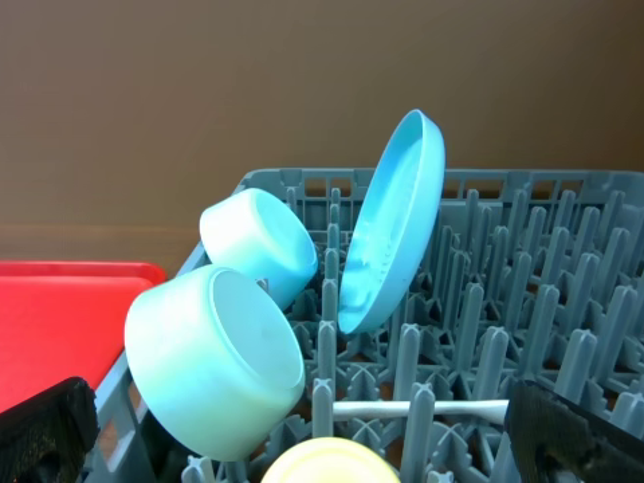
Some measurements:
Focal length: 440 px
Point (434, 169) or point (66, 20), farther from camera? point (66, 20)
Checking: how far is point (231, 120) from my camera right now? 0.569 metres
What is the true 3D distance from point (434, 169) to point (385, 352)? 0.174 metres
